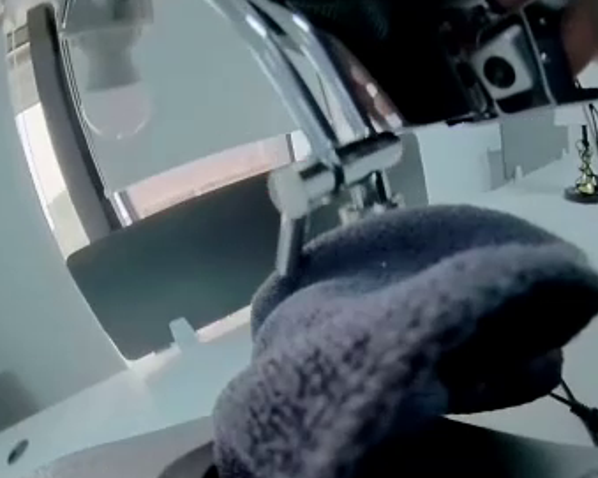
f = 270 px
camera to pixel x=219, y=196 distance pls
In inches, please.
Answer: Pixel x=219, y=196 sits 19.2 in from the camera.
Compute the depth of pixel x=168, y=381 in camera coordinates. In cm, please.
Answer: In this image, the depth of pixel x=168, y=381 is roughly 40.2 cm.
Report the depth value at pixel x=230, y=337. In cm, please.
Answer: Along the camera's viewing axis, pixel x=230, y=337 is 47.4 cm out.
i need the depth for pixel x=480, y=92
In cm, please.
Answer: Measured from the camera, pixel x=480, y=92 is 12.2 cm away.
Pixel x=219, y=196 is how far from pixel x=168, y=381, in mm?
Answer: The vector from pixel x=168, y=381 to pixel x=219, y=196 has a length of 339 mm.
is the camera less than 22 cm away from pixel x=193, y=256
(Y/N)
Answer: N
